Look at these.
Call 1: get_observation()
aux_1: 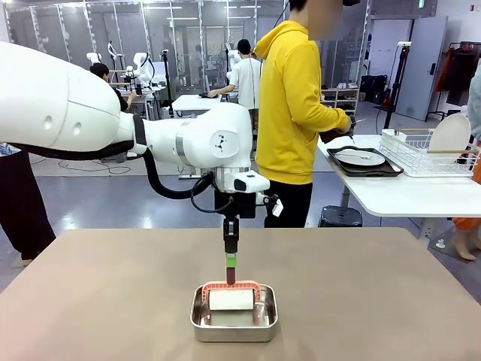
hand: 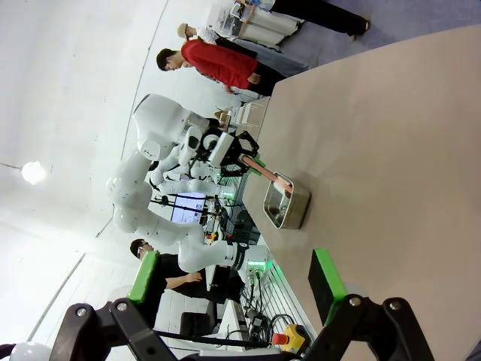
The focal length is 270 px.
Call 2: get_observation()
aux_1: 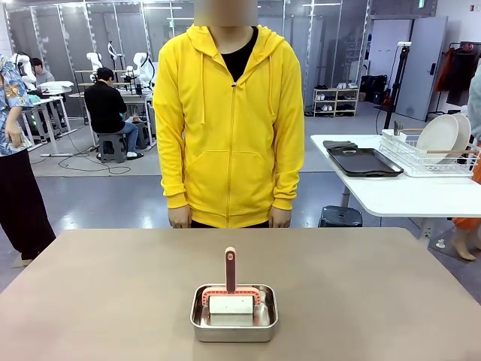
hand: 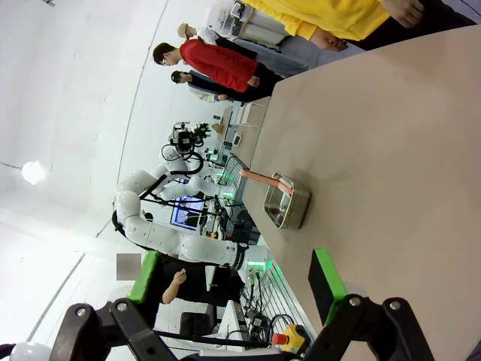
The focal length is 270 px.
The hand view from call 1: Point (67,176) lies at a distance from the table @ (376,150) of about 16 feet.
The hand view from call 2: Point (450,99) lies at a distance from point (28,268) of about 14 feet.
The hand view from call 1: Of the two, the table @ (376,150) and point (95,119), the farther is point (95,119).
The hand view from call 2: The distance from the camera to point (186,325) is 9 feet.
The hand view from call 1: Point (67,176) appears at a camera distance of 14 feet.
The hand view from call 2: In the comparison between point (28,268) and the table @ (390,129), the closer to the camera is the table @ (390,129).
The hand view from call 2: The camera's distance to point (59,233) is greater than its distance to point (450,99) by 11 feet.
